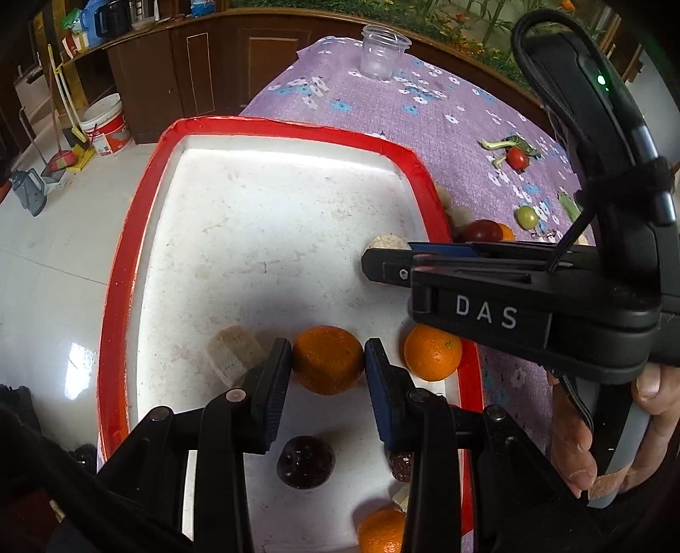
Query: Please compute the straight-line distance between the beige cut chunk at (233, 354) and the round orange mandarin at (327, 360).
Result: ~4.3 centimetres.
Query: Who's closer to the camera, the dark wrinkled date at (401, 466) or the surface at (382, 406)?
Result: The surface at (382, 406).
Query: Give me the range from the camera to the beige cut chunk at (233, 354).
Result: ~11.0 centimetres.
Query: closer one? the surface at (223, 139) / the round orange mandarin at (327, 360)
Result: The round orange mandarin at (327, 360).
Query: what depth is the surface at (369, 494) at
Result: ~11.5 centimetres.
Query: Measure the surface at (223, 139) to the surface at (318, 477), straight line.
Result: ~23.0 centimetres.
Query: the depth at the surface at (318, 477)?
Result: ~9.8 centimetres.
